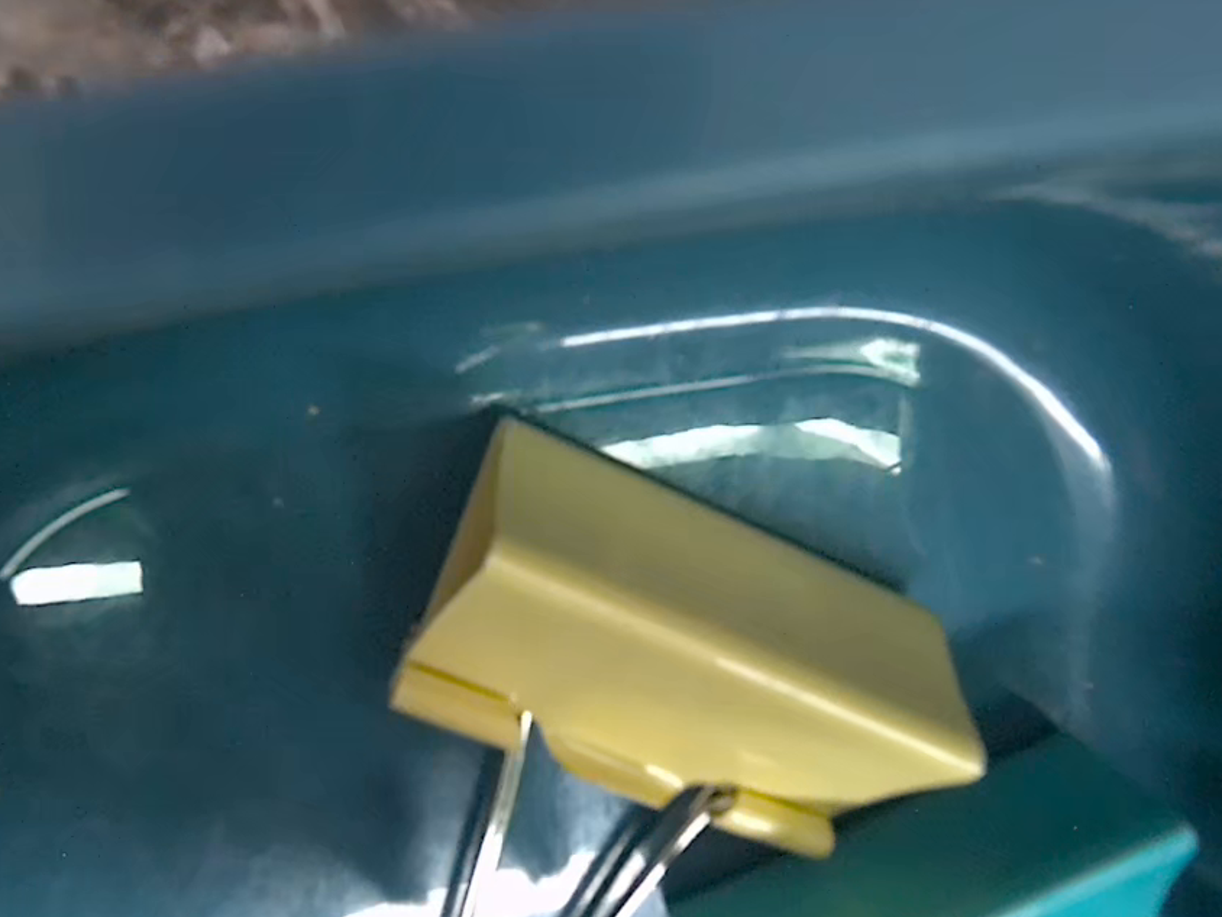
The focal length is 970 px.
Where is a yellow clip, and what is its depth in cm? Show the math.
Location: (688, 648)
Edge pixels: (447, 561), (974, 778)
Size in the image = √((974 - 447)² + (778 - 561)²) = 570 px
Real size ≈ 5.2 cm
Distance = focal length · real size / size in the image = 970 · 5.2 / 570 = 8.8 cm
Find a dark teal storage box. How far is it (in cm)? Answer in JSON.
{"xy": [42, 884], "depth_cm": 10.0}
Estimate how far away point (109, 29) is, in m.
0.083
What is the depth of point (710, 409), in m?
0.094
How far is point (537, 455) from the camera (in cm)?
8.6
